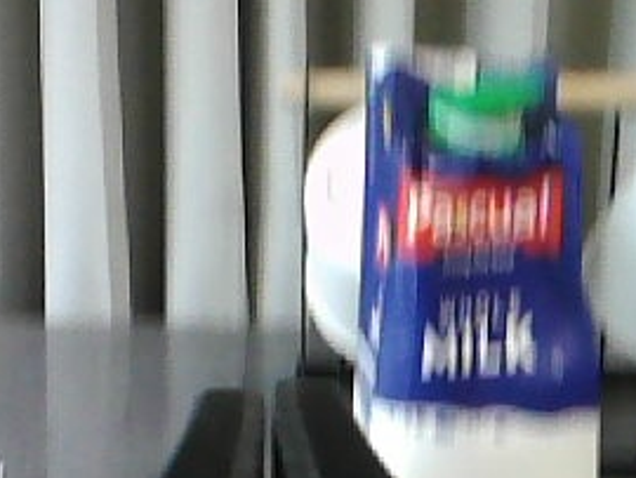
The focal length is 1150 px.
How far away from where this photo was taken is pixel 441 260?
12.94 inches

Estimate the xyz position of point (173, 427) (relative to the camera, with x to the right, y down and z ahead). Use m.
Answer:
(-0.075, 0.097, 0.602)

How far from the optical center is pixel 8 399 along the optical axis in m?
0.642

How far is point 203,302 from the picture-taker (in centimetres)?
78.3

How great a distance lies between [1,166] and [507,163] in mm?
520

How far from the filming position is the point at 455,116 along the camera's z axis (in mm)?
337

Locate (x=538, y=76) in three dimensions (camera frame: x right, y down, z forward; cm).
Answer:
(6.6, -4.8, 34.3)

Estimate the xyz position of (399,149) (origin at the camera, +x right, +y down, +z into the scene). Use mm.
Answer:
(24, -26, 334)

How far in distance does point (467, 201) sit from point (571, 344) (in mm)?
52

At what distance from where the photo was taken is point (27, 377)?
0.678 meters

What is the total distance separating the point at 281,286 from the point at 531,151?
0.457 metres

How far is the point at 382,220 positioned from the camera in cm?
34.4

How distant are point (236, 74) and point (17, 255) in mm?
203

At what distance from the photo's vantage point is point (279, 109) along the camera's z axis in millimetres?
746

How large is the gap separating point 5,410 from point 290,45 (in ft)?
0.933

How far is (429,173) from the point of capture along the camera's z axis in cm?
32.7

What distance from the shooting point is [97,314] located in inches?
30.75
